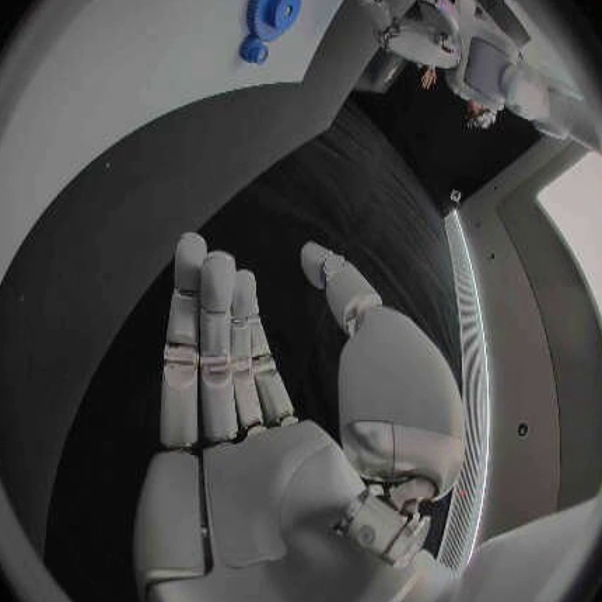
In this picture, how far from the camera is the surface at (x=158, y=227)? No need to be exact.
Roughly 184mm from the viewpoint.
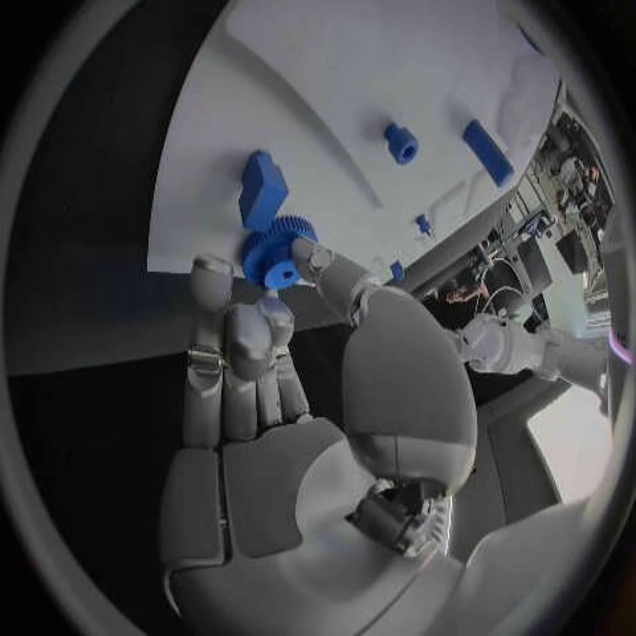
In this picture, how far from the camera is the blue block at pixel (x=260, y=187)? No need to be exact.
Roughly 59mm from the viewpoint.
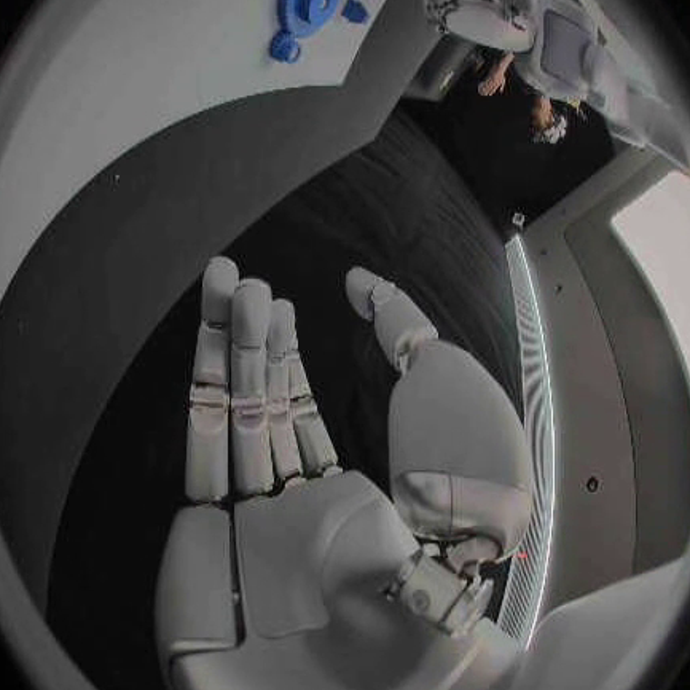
In this picture, how far from the camera is the surface at (x=215, y=230)? No need to be exact.
Roughly 233mm from the viewpoint.
